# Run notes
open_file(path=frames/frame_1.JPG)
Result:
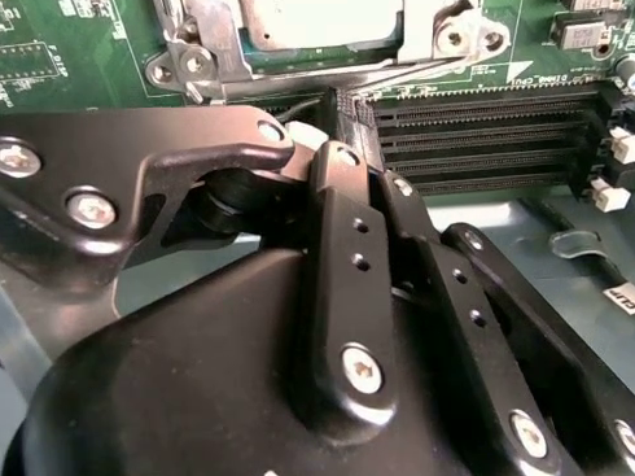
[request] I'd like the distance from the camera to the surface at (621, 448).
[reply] 8.6 cm
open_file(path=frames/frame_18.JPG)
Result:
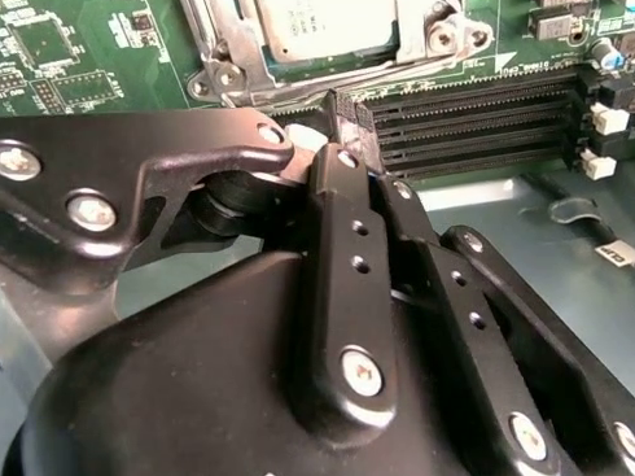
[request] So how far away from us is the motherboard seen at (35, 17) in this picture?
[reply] 15.7 cm
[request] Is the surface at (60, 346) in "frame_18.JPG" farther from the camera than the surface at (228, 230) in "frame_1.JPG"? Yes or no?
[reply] No
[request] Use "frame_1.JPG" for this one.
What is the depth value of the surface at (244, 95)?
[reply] 15.1 cm
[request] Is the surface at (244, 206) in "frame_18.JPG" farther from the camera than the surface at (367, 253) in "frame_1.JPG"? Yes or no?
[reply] Yes
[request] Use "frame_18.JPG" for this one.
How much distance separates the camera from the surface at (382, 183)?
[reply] 13.1 cm
